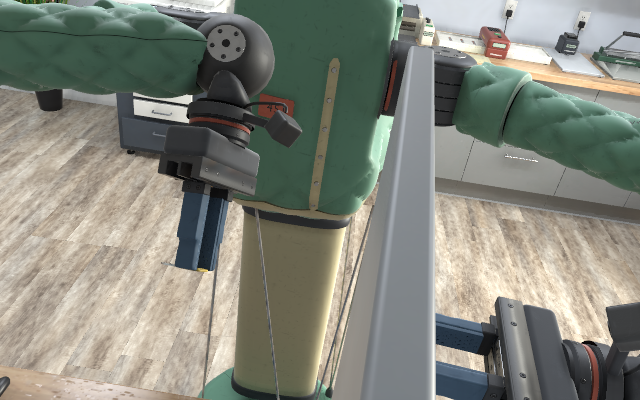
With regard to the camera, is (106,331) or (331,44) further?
(106,331)

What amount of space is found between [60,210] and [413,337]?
303.5 cm

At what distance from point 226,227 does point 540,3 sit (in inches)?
93.52

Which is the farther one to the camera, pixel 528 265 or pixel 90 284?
pixel 528 265

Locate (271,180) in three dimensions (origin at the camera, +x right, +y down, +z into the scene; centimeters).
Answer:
(-9.3, -3.7, 101.8)

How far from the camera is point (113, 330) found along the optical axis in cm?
218.8

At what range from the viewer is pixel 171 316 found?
7.524 feet

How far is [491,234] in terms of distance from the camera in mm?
3162

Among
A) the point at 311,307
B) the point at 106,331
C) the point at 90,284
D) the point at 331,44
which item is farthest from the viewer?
the point at 90,284

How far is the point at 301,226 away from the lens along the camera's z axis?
1.363 m

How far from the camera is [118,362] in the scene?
2.060 metres

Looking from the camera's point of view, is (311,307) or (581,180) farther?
(581,180)

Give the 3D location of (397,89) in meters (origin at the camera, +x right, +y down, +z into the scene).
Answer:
(0.139, -0.199, 0.954)

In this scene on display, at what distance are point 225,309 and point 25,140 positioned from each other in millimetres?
1968

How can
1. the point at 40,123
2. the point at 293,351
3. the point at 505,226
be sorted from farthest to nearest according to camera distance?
the point at 40,123
the point at 505,226
the point at 293,351

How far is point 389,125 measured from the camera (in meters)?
1.178

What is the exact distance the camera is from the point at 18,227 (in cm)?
265.6

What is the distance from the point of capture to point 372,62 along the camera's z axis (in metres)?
0.923

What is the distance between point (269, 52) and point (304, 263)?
94.8 centimetres

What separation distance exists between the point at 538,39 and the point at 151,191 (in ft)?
8.564

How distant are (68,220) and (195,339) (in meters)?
1.071

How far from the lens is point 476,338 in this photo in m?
0.415

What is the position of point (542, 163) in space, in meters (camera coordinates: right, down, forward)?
(1.358, -0.223, 3.239)
